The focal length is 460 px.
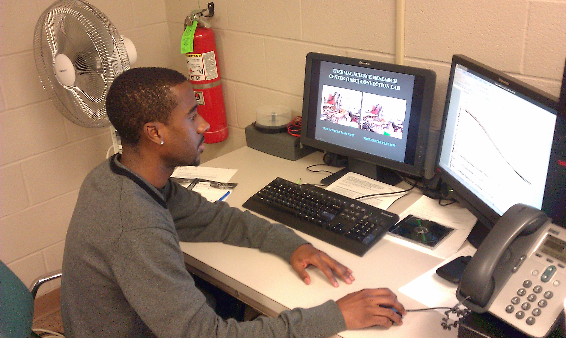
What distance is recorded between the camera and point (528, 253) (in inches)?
31.4

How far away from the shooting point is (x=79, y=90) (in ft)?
5.60

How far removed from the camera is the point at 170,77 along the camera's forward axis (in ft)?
3.61

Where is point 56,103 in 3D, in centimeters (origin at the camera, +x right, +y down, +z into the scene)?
(-88, -26, 179)

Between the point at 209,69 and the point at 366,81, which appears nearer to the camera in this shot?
the point at 366,81

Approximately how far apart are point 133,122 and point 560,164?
35.6 inches

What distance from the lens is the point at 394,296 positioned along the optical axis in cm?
101

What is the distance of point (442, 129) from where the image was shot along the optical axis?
54.8 inches

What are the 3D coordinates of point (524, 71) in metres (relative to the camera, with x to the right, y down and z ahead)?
(0.68, -0.27, 1.30)

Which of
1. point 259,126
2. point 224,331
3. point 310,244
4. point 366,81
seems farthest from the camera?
point 259,126

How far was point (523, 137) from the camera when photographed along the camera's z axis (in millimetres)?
1025

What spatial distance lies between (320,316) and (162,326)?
0.33 meters

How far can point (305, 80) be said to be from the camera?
1.70 metres

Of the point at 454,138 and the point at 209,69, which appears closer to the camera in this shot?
the point at 454,138

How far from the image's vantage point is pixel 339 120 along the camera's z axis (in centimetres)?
163

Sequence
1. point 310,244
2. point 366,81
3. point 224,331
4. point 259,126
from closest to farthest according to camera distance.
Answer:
point 224,331 → point 310,244 → point 366,81 → point 259,126

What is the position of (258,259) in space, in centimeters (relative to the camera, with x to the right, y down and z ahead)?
(-6, 24, 124)

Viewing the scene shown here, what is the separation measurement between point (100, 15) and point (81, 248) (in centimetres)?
95

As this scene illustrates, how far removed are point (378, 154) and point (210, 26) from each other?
1.10 m

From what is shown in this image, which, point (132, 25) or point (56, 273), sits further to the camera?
point (132, 25)

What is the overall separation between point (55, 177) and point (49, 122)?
0.26m

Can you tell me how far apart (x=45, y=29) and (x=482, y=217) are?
156 centimetres

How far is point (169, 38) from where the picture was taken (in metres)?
2.42
